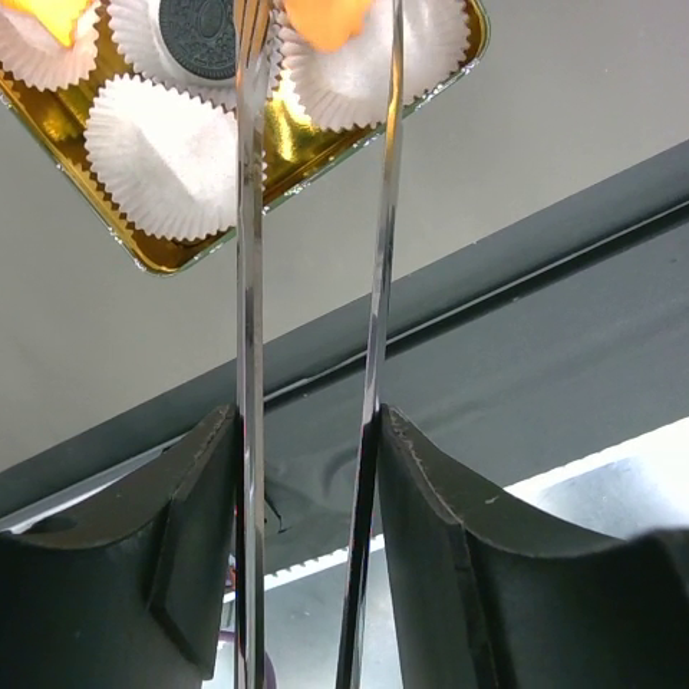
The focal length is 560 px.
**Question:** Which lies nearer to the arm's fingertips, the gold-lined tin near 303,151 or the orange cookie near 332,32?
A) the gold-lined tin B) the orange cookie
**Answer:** A)

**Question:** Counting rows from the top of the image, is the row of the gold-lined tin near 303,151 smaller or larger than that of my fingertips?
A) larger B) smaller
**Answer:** B)

